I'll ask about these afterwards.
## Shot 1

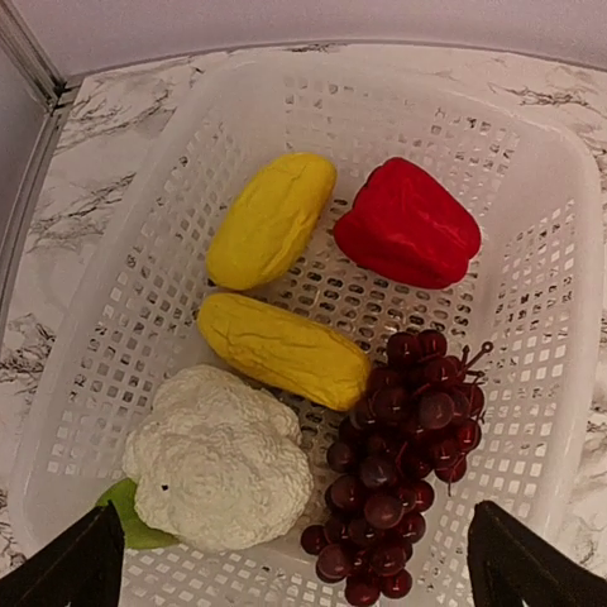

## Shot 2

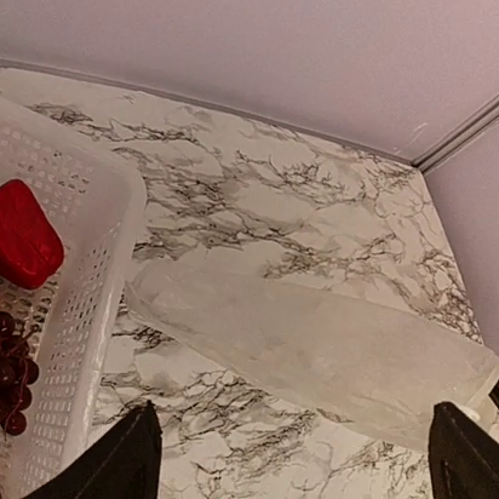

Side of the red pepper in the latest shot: left.
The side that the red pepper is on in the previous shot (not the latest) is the right.
